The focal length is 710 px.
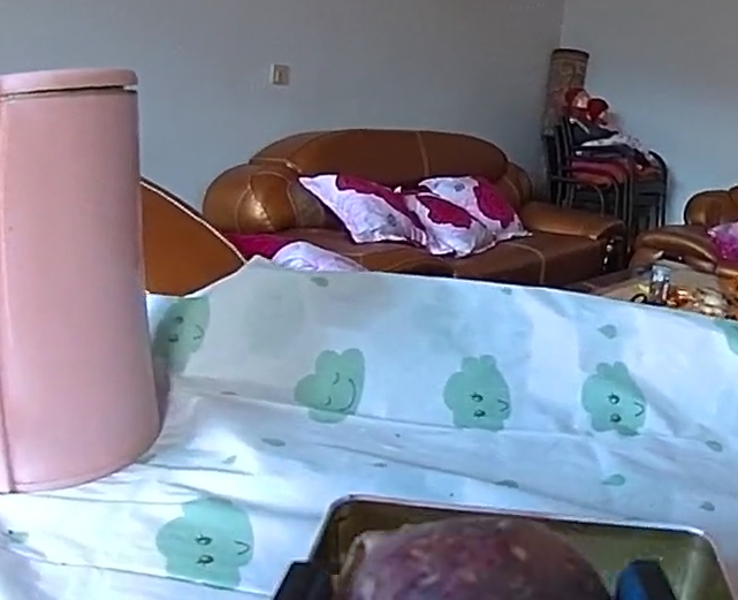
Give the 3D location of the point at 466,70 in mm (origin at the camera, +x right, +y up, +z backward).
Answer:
(538, 1362, -3986)

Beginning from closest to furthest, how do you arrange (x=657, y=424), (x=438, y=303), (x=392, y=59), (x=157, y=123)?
(x=657, y=424)
(x=438, y=303)
(x=157, y=123)
(x=392, y=59)

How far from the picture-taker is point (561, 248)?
3.243m

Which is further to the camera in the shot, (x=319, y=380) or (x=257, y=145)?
(x=257, y=145)

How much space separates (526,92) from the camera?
450.0 centimetres

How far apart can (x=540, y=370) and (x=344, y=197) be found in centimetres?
225.5

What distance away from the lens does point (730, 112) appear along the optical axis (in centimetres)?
400.9

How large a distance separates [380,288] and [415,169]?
9.455ft

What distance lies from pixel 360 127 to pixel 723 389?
3140mm

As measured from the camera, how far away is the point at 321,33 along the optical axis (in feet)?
10.243

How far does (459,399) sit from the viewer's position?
45.4cm

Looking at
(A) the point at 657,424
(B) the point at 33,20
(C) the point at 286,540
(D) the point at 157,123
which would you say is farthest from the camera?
(D) the point at 157,123

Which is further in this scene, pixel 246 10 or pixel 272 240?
pixel 246 10

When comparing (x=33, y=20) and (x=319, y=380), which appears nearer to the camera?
(x=319, y=380)

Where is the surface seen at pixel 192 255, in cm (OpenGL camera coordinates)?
(-32.8, 8.8, -128.4)

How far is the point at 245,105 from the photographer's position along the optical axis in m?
2.901

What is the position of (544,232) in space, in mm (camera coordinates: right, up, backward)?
(889, 360, -3543)

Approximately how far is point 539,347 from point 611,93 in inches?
180.22

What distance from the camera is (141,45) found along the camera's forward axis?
2458 millimetres

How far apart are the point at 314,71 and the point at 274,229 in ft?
3.154

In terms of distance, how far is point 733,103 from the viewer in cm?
398.6

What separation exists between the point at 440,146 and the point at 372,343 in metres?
3.206

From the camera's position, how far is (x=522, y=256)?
299.8 cm
